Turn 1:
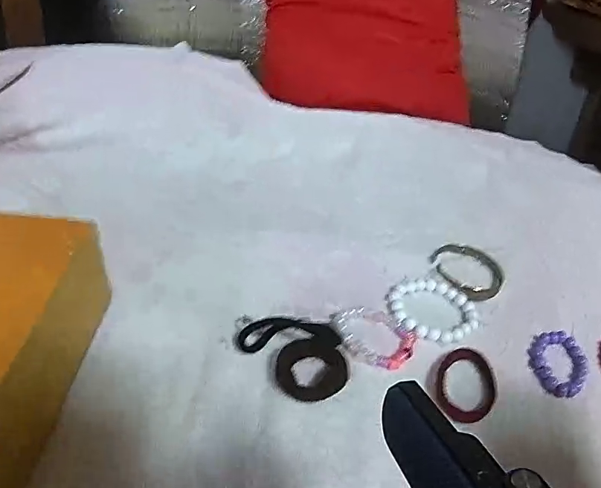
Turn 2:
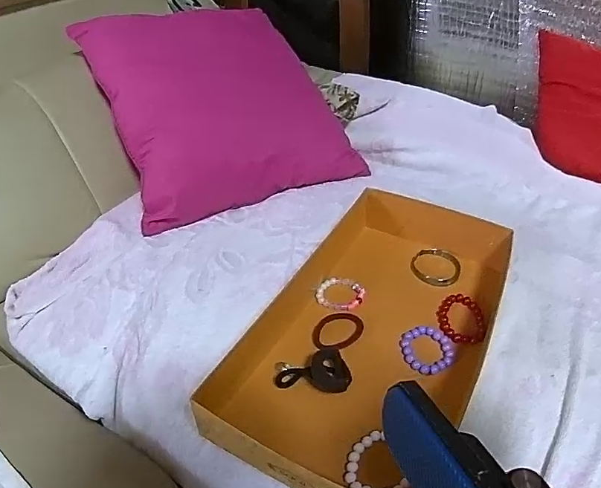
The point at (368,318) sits 47.4 centimetres from the camera.
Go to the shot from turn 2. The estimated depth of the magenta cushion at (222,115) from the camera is 62.4 centimetres.
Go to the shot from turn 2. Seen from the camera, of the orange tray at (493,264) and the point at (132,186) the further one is the point at (132,186).
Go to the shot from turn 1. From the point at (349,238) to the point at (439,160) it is 24.5 centimetres.
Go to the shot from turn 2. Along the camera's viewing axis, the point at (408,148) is 84.0 centimetres out.
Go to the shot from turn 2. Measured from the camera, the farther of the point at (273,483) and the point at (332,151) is the point at (332,151).
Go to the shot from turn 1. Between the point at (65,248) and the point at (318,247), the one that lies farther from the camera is the point at (318,247).
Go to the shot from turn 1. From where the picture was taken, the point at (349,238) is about 38.1 centimetres away.
